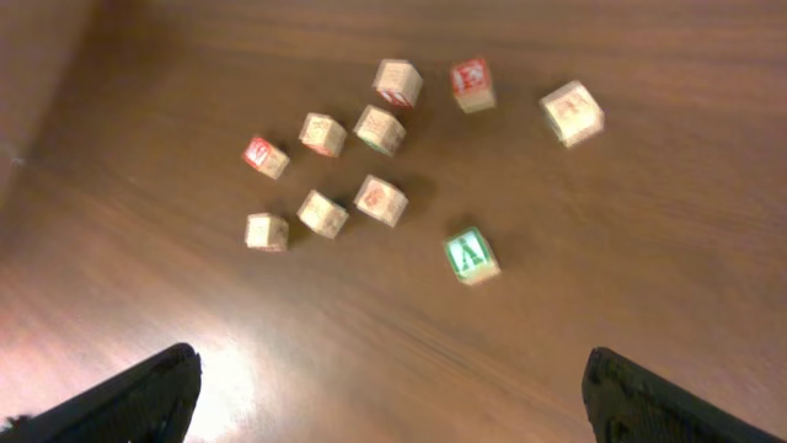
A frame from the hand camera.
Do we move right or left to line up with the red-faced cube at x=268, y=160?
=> Easy: left.
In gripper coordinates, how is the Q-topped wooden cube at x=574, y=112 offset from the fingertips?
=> 14.1 cm to the right, 1.9 cm up and 24.3 cm forward from the fingertips.
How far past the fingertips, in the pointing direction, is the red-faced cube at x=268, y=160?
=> 35.6 cm or so.
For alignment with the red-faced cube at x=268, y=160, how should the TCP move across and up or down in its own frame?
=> The alignment correction needed for the red-faced cube at x=268, y=160 in gripper coordinates is 13.7 cm to the left and 5.2 cm down.
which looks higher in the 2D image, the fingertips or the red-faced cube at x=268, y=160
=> In the 2D image, the red-faced cube at x=268, y=160 appears higher than the fingertips.
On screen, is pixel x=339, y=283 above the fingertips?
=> Yes.
